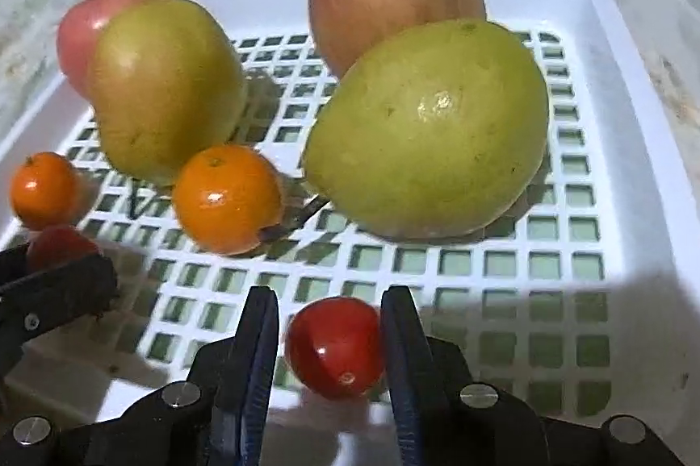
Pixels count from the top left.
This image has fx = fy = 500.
1. Moving rightward in the image from the orange at (x=226, y=193), is the gripper heading toward or away from the tomato at (x=333, y=335)?
Toward.
2. Would a line sliding down from the top of the photo reach the orange at (x=226, y=193) before the tomato at (x=333, y=335)?
Yes.
3. Which piece, right or left, would the tomato at (x=333, y=335) land in if the picture were sliced top to bottom at a point between the orange at (x=226, y=193) and the tomato at (x=333, y=335)?
Right.
